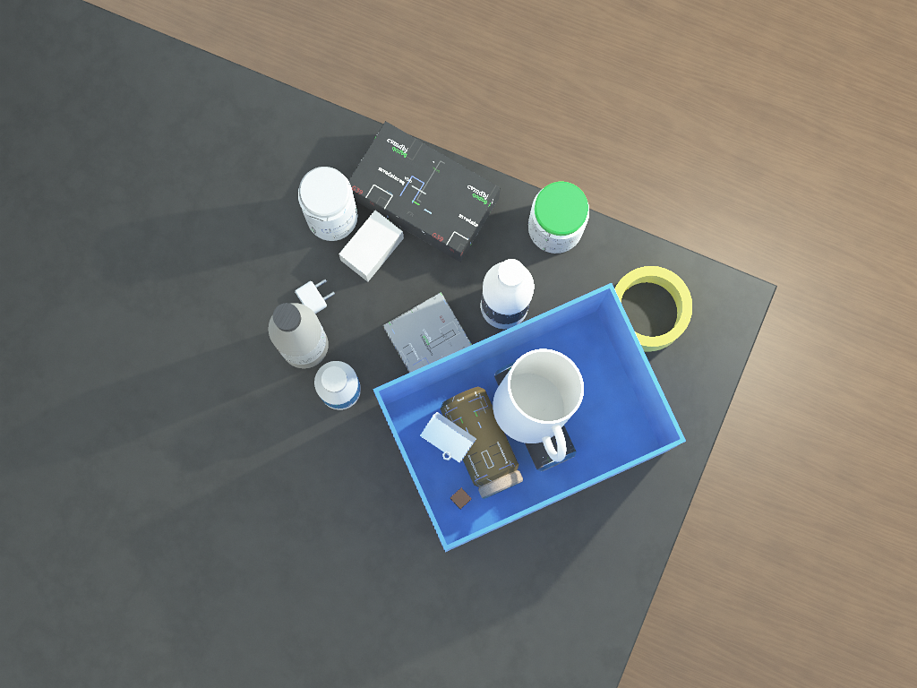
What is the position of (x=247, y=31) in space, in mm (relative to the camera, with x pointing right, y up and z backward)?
(-373, 551, -2900)

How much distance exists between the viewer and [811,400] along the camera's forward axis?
2818 mm

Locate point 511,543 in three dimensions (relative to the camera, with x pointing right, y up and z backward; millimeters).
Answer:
(65, -245, -2016)

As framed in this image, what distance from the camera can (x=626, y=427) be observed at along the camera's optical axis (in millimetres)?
2033

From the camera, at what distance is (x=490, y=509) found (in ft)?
6.62

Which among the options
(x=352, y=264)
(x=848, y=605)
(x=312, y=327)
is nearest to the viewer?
(x=312, y=327)

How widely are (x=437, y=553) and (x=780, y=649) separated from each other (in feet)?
3.19

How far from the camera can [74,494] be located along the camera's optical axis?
2020 mm

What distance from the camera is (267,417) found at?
2.04 metres

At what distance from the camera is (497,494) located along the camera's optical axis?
2.02 meters

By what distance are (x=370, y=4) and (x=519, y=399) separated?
1.17 meters

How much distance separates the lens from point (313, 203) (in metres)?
1.93

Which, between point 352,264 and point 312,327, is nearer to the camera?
point 312,327

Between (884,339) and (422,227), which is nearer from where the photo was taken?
(422,227)

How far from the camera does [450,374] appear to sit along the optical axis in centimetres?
202.0

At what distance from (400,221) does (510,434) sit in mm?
302

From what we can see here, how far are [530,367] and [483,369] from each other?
96mm

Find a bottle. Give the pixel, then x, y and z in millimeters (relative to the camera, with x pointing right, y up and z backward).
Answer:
(298, 335), at (-182, 10, -1871)
